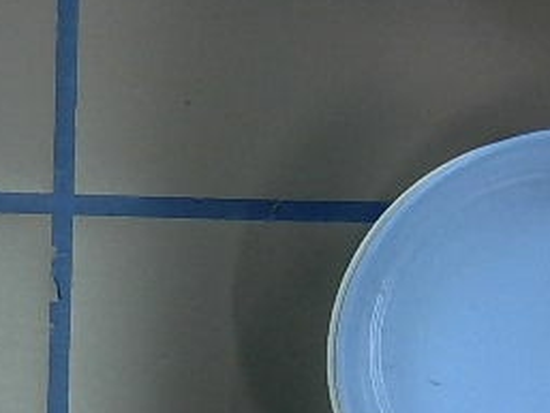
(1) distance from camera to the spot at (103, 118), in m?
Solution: Maybe 0.468 metres.
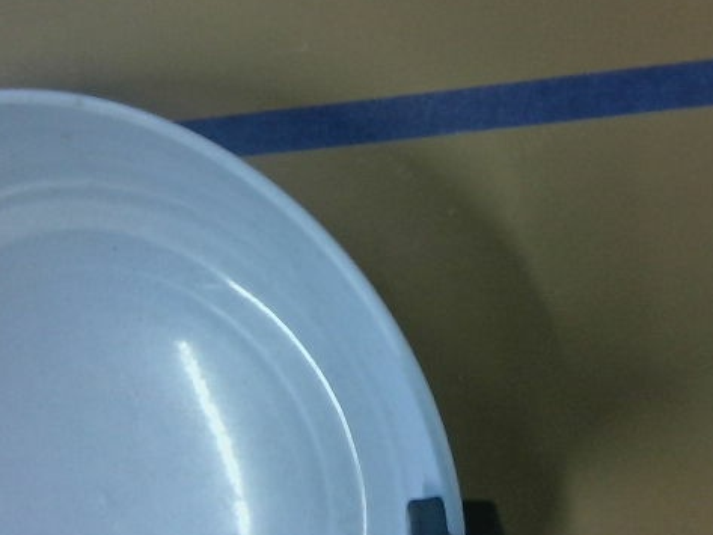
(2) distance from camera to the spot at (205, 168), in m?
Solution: Maybe 0.163 metres.
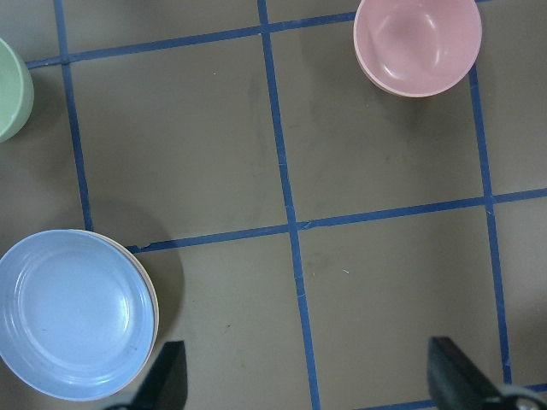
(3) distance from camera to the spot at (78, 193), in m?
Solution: Maybe 0.480 metres.
